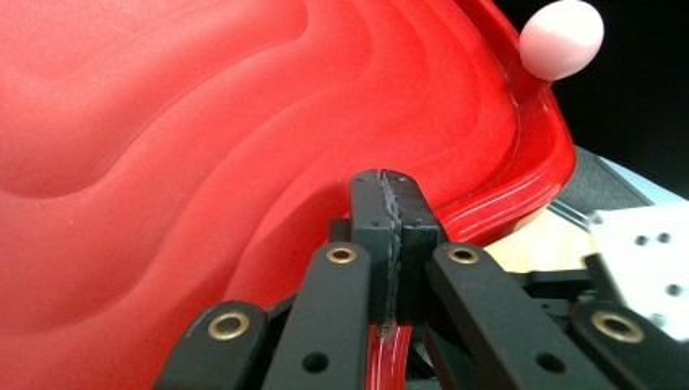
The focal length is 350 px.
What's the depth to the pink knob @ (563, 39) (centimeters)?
14.2 cm
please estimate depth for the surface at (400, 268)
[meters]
0.081 m
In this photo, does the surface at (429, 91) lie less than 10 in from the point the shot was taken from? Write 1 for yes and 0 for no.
1
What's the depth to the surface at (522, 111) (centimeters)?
16.6 cm
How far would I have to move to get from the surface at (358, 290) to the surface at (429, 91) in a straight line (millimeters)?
118 mm
